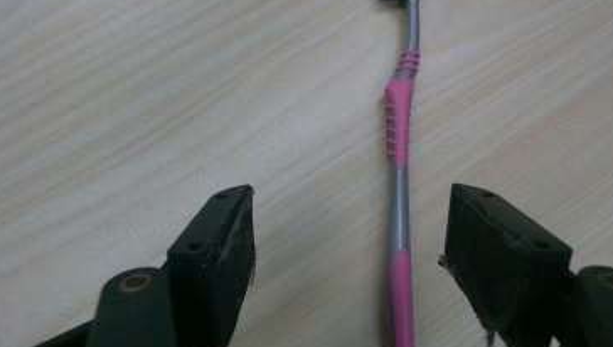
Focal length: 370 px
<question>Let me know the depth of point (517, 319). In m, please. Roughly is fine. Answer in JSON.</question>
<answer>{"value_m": 0.07}</answer>
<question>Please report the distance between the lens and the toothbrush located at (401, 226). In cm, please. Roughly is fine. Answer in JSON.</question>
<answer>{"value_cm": 14}</answer>
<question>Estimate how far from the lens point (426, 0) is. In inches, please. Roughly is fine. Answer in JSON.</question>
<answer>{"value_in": 6}</answer>
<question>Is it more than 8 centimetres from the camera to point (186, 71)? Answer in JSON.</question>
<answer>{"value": true}</answer>
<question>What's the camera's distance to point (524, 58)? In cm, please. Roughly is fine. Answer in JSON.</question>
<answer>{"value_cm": 16}</answer>
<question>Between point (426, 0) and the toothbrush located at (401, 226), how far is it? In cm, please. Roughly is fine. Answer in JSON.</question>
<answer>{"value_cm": 10}</answer>
